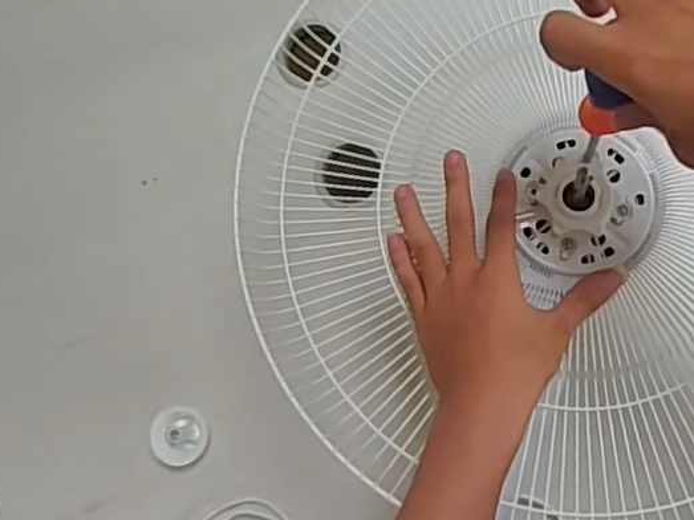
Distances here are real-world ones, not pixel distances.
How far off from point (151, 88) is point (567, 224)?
436mm

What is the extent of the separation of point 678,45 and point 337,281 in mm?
302

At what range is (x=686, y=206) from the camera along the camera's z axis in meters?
0.509

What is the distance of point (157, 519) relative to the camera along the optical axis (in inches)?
28.57

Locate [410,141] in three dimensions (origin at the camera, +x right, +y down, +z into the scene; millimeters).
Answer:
(46, -84, 547)

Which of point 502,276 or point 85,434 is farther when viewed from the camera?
point 85,434

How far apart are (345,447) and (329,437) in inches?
0.48

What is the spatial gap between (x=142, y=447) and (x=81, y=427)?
0.194 ft

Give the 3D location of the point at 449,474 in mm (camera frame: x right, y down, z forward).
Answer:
(58, 117, 432)

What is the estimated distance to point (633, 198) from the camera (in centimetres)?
50.5

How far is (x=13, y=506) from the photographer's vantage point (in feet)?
2.474

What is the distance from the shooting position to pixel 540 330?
0.463 metres

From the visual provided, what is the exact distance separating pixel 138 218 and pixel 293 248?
0.271 m

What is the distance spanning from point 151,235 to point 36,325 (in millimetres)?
126

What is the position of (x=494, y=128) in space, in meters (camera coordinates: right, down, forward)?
(0.104, -0.093, 0.535)

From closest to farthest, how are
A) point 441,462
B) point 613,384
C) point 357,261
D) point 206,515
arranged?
point 441,462
point 613,384
point 357,261
point 206,515

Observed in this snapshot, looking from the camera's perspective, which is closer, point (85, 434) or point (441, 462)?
point (441, 462)

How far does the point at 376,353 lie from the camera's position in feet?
1.776

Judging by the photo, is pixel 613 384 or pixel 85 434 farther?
pixel 85 434

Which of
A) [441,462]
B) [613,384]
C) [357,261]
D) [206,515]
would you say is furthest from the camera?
[206,515]

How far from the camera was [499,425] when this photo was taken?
443 millimetres

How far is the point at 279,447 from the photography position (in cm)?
70.4

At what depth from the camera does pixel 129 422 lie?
2.429 feet
